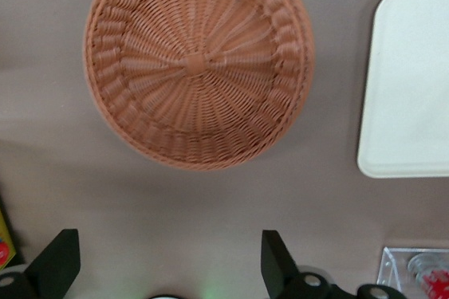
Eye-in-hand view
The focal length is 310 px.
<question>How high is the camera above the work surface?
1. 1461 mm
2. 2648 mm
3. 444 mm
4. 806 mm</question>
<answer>3.</answer>
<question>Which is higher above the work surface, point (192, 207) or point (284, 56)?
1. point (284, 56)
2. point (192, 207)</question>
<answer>1.</answer>
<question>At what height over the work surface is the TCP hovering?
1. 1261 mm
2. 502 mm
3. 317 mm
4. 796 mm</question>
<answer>3.</answer>
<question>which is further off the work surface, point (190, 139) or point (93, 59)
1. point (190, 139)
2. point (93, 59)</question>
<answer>2.</answer>
